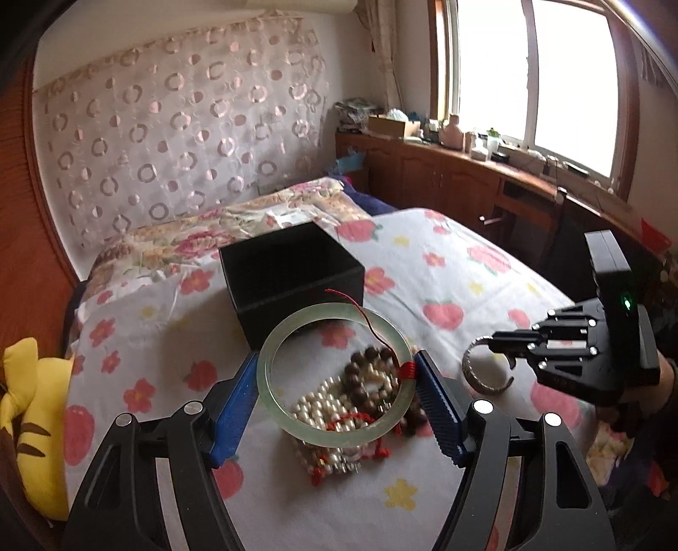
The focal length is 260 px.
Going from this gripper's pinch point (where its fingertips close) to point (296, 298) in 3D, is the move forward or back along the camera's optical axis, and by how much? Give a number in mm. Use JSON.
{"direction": "forward", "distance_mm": 97}

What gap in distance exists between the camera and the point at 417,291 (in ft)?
1.015

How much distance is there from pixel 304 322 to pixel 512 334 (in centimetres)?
20.4

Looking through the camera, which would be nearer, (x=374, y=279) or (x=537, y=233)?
(x=374, y=279)

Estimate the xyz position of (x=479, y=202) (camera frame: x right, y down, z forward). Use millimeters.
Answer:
(767, -469, 1222)

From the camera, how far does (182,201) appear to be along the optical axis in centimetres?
164.9

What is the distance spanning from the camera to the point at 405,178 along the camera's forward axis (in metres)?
1.617

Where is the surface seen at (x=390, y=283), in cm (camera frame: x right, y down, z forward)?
(6.4, -0.6, 32.2)

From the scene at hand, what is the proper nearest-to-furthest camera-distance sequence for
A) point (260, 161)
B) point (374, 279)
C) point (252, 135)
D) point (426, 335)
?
1. point (426, 335)
2. point (374, 279)
3. point (252, 135)
4. point (260, 161)

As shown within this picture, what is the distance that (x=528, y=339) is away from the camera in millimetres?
189

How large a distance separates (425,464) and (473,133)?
5.771ft

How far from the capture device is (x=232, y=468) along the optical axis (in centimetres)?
15.2

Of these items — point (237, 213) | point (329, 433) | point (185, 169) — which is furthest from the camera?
point (185, 169)

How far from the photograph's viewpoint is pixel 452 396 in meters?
0.079

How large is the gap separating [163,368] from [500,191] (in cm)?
145.3

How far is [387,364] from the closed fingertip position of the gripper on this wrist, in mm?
108

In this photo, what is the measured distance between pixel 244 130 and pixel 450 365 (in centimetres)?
205.3

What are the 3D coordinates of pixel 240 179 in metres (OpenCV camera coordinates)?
(-0.779, -0.860, 1.833)

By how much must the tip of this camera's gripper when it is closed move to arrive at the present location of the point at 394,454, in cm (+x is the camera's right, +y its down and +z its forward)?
(4.2, 9.0, 3.4)

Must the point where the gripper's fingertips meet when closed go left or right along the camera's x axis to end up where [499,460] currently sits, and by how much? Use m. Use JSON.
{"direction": "right", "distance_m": 0.042}

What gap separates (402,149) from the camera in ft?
5.011

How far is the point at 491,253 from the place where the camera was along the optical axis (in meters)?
0.380

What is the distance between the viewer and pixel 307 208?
3.885 feet

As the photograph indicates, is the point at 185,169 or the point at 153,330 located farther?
the point at 185,169

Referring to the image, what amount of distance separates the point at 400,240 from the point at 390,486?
346 millimetres

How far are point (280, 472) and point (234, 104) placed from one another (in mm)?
2095

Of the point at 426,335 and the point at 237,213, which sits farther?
the point at 237,213
